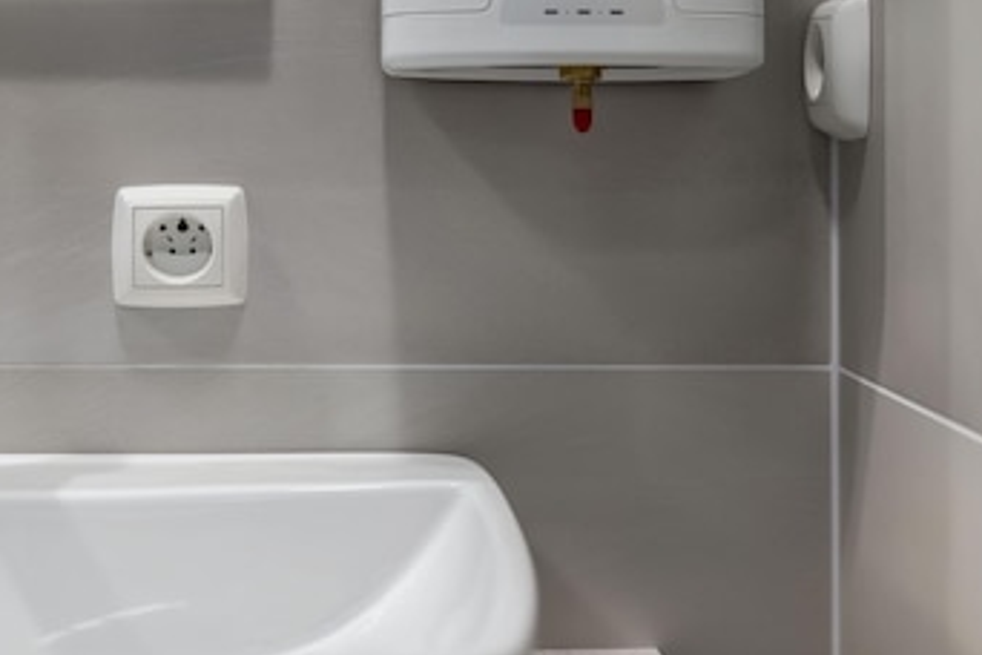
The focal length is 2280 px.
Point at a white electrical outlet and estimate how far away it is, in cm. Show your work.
Pixel: (179, 245)
Opposite edges: (113, 248), (245, 242)
Size in the image = sqrt((245 - 113)^2 + (248 - 242)^2) = 132 px
Real size ≈ 8.5 cm
Depth = focal length * real size / size in the image = 2280 * 8.5 / 132 = 146.8 cm
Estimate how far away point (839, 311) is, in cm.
151.0
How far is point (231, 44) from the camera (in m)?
1.502
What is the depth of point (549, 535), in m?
1.497
